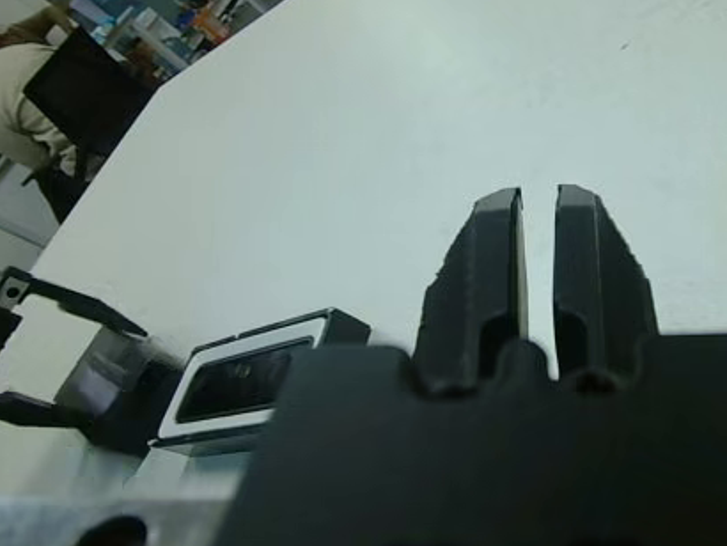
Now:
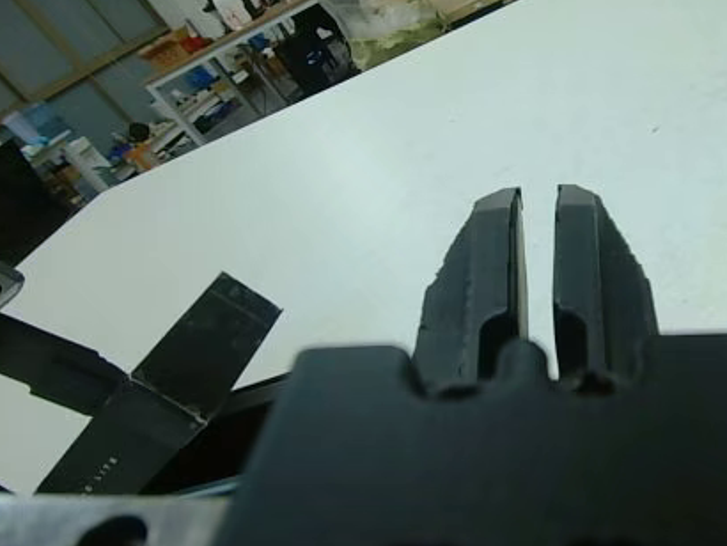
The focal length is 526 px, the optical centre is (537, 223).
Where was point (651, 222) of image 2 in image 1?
[600, 170]
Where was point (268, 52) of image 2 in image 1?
out of view
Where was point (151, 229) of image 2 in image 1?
[198, 134]
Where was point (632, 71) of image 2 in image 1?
out of view
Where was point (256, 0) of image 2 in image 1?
out of view
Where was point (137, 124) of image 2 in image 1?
out of view
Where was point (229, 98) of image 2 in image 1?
out of view
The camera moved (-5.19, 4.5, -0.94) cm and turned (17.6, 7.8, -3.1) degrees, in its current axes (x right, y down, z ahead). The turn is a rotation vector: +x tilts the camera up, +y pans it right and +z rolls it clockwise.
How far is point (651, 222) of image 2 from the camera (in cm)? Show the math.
Same point in image 1: (600, 170)
Lens distortion: small
With the camera's turn undone = (600, 170) rotated by (-17.6, -7.8, 3.1) degrees = (526, 335)
Disparity in x = 526 − 651 = -125 px
Pixels from centre = 526 − 537 = -11 px
Depth = (focal length × move right − pixels from centre × move ahead) ÷ disparity = (526 × (-5.19) − (-11) × (-0.94)) ÷ (-125) = (-2729.94 − 10.34) ÷ (-125) = -2740.28 ÷ (-125) = 21.9 cm
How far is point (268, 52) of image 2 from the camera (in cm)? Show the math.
Same point in image 1: out of view, so can't triangulate
Depth ≈ 426.4 cm
